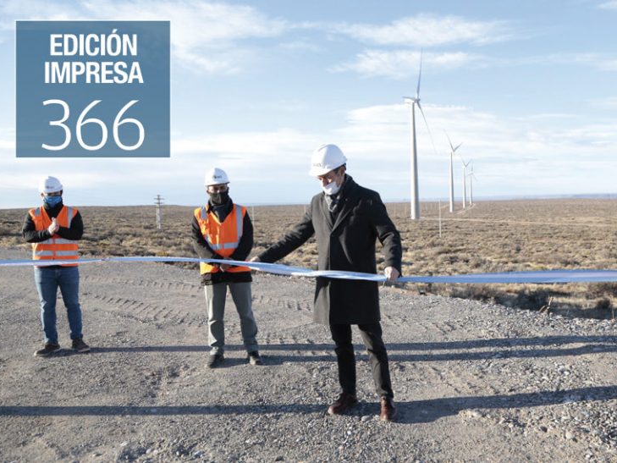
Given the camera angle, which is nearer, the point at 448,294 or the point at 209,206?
the point at 209,206

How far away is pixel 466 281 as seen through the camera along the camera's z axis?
525cm

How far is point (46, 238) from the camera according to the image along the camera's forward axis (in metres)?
6.30

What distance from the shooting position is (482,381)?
5384 mm

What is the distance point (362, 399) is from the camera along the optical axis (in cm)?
495

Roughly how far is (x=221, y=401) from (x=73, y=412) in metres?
1.27

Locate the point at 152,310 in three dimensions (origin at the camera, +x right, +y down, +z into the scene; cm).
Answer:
(-252, 127, 896)

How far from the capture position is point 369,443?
4.10 meters

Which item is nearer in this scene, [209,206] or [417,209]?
[209,206]

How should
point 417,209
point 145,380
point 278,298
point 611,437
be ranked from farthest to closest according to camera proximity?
point 417,209
point 278,298
point 145,380
point 611,437

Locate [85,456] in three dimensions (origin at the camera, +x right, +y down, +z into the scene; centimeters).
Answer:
(-161, 163, 401)

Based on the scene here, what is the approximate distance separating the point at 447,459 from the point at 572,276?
2.26 m

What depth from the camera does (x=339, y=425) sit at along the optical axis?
14.5 ft

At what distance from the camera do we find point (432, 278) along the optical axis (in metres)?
5.31

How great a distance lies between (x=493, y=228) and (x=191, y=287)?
3432cm

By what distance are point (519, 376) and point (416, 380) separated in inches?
40.0

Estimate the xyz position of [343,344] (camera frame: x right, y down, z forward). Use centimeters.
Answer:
(29, 96, 472)

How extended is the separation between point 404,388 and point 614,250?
21192mm

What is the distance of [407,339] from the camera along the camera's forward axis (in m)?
6.89

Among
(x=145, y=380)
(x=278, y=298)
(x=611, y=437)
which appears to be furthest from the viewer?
(x=278, y=298)

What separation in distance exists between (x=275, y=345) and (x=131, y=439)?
2.66 metres

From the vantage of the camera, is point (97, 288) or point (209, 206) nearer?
point (209, 206)

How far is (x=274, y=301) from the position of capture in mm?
9419
